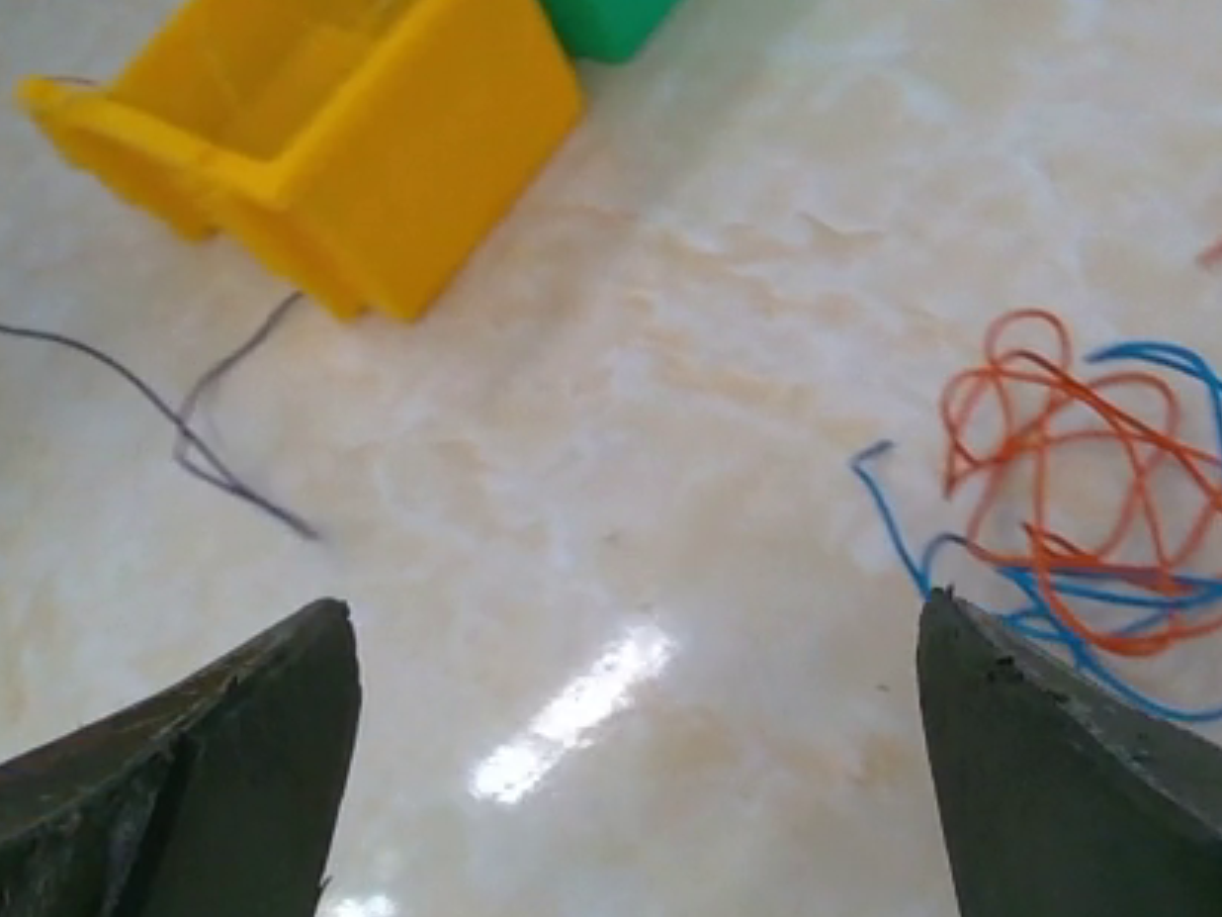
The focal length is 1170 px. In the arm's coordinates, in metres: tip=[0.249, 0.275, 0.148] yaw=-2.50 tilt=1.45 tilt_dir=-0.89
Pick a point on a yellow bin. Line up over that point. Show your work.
Yellow bin: pixel (357, 90)
Spot straight below the gripper: (819, 874)
Offset right in the picture ~ -0.100 m
Offset up in the picture ~ 0.196 m
Picture right, in the arm's axes = (cos(yaw), sin(yaw)) = (cos(-2.50), sin(-2.50)) = (-0.801, -0.598)
Picture up, in the arm's axes = (-sin(yaw), cos(yaw)) = (0.598, -0.801)
Move = offset right * picture right + offset up * picture up = -0.100 * (-0.801, -0.598) + 0.196 * (0.598, -0.801) = (0.197, -0.097) m
New position = tip + move = (0.249, 0.275) + (0.197, -0.097) = (0.446, 0.178) m
Length of the move = sqrt(0.197**2 + (-0.097)**2) = 0.220 m
Lined up to begin with (within 0.02 m)? 0.220 >= 0.02, so no
